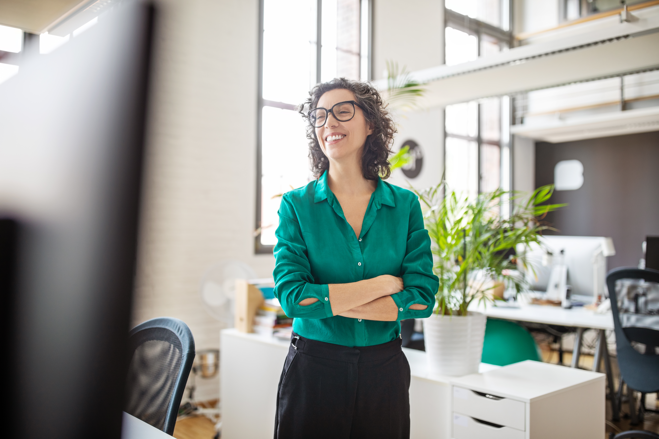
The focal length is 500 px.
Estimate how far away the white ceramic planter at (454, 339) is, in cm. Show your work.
Endpoints: (454, 315), (454, 375)
Real span ≈ 25.3 cm
Span in pixels = 375 - 315 = 60 px
Depth = focal length · real span / span in pixels = 500 · 25.3 / 60 = 210.8 cm
